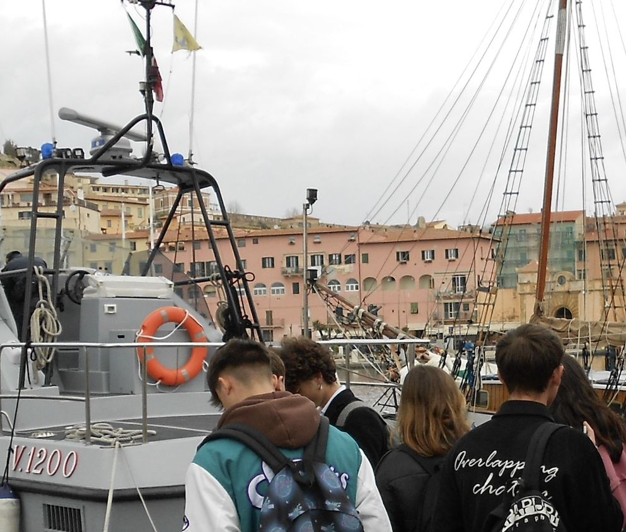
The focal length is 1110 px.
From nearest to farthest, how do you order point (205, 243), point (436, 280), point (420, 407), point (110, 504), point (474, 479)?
point (474, 479) < point (420, 407) < point (110, 504) < point (205, 243) < point (436, 280)

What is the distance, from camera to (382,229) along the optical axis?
7915 cm

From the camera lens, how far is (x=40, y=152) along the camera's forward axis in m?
11.0

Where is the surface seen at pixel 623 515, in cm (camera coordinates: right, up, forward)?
(94, -75, 327)

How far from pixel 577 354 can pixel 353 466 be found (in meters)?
29.7

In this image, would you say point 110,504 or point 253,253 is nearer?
point 110,504

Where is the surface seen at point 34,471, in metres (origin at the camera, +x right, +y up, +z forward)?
(-2.26, -1.66, 8.85)

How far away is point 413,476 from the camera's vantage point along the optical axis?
371 cm

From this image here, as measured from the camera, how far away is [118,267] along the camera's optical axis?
1232 centimetres

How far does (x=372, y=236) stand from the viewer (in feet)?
252

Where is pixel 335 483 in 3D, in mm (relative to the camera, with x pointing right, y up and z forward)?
(62, -611, 3061)

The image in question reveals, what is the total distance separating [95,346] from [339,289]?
6510 centimetres

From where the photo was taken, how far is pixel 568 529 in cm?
313

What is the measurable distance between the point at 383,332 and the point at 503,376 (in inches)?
733

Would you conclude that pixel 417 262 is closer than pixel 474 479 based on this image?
No

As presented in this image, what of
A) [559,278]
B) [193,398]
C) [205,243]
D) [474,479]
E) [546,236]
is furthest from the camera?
[559,278]

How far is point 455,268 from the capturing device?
73288 mm

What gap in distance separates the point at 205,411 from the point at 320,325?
30148mm

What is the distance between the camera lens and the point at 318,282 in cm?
3235

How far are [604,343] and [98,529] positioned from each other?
22.3 meters

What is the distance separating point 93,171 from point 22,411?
273 centimetres

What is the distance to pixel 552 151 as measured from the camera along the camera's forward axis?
33404 millimetres

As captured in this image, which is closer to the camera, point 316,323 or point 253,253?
point 316,323
